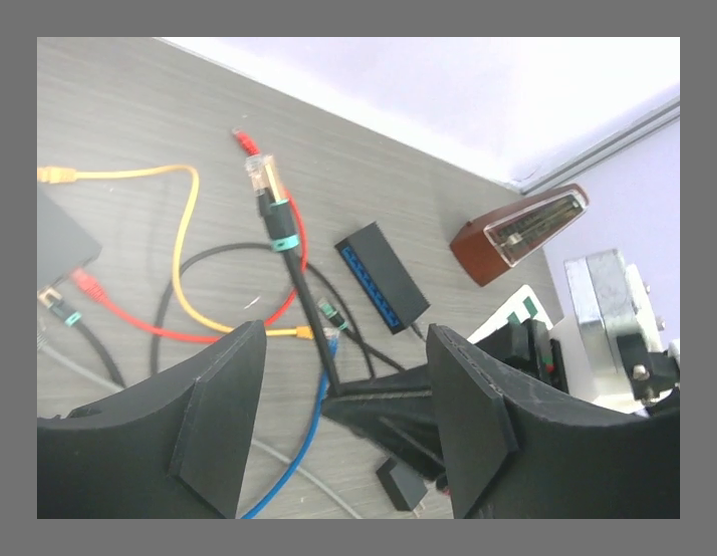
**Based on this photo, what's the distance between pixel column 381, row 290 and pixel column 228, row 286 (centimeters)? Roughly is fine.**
19 cm.

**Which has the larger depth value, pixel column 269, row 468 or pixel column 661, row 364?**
Pixel column 269, row 468.

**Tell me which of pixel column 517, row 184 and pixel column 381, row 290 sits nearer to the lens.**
Pixel column 381, row 290.

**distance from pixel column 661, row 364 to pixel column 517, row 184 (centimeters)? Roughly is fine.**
88 cm.

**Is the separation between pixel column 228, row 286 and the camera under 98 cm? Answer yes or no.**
Yes.

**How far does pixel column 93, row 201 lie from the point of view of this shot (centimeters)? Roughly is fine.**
40 cm.

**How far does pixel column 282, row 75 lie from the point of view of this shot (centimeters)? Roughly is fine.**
62 cm.

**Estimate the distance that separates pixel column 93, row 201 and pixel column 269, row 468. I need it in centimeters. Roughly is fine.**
30 cm.

